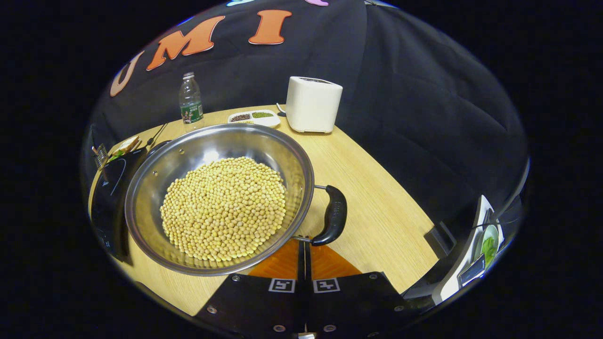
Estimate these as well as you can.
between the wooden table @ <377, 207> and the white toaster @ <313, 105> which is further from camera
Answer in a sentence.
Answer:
The white toaster is further away.
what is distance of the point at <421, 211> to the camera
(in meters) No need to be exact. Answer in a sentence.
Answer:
It's 0.23m away.
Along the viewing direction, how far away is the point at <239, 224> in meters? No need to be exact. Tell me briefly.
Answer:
Depth: 0.16m.
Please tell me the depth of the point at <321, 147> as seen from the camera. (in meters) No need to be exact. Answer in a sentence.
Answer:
I'd say 0.35m.
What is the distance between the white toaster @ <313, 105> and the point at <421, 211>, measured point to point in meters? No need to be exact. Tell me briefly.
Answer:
~0.36m
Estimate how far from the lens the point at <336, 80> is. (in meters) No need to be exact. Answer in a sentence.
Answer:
Its depth is about 0.63m.
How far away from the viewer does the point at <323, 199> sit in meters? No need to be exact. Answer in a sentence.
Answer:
The point at <323, 199> sits about 0.23m away.
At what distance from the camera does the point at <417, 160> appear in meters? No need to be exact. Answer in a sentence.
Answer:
I'd say 0.58m.
